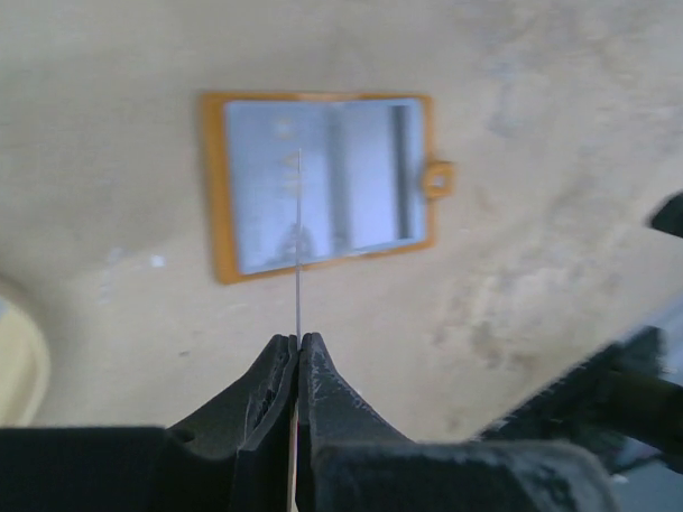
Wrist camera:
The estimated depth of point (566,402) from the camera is 45.8 centimeters.
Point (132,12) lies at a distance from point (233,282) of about 14.6 centimeters.
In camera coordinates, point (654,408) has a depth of 43.2 centimeters.
